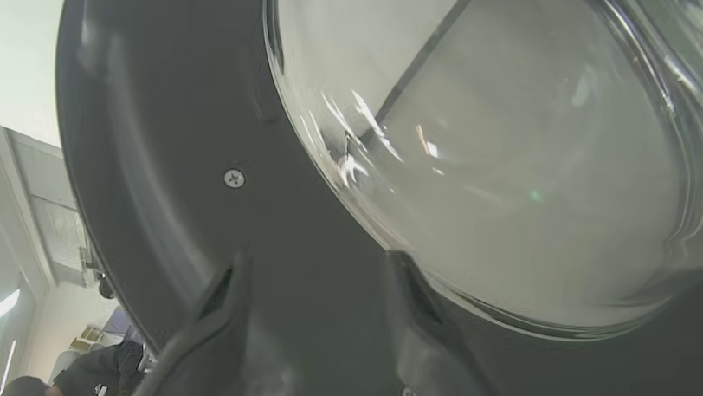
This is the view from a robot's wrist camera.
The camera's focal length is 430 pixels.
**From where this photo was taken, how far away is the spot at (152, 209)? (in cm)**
11.9 cm or so.

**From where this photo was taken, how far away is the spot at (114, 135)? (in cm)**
12.1 cm or so.

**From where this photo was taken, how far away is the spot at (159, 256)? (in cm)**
11.7 cm or so.

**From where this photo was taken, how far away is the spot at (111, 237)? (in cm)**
11.3 cm or so.

